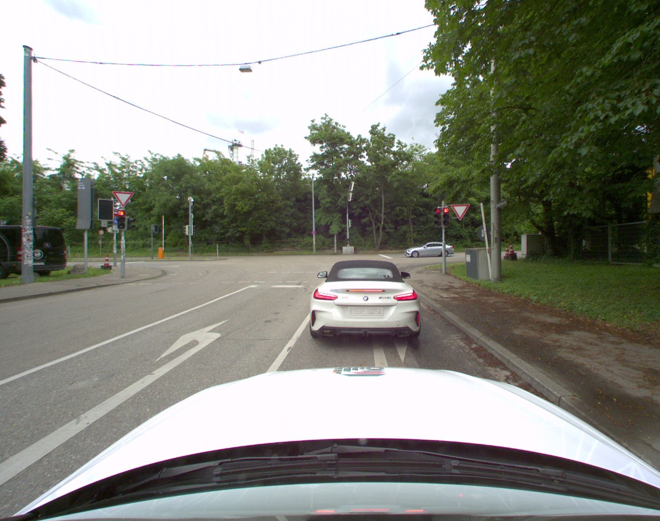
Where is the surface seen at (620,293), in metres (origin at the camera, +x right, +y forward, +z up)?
(6.87, 6.90, -0.77)

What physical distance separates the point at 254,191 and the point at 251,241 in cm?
687

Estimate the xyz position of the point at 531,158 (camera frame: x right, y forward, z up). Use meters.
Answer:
(3.72, 5.41, 1.85)

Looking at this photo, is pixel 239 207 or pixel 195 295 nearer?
pixel 195 295

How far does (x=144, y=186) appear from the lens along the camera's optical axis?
5023 centimetres

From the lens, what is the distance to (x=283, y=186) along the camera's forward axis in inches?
1573

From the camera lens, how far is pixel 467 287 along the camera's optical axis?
401 inches

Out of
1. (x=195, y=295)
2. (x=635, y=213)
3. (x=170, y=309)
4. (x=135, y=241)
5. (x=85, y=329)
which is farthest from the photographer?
(x=135, y=241)

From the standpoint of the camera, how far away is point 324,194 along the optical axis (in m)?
39.9

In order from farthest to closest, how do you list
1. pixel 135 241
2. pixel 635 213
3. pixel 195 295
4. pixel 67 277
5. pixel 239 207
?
pixel 135 241
pixel 239 207
pixel 635 213
pixel 67 277
pixel 195 295

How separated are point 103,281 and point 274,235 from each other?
30147 mm

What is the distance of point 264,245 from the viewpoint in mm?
40416

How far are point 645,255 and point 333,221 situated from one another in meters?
31.2

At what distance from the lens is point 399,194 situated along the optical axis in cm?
3878

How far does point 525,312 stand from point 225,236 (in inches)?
1609

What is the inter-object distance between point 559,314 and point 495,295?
2604 mm

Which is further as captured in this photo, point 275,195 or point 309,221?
point 309,221

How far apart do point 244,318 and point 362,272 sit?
330 centimetres

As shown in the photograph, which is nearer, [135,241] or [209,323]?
[209,323]

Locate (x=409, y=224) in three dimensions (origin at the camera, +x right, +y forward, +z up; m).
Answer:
(10.83, 41.12, 4.77)

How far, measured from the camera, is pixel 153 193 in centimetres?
4270

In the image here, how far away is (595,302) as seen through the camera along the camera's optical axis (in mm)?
6450

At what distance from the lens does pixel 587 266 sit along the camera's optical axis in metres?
12.4
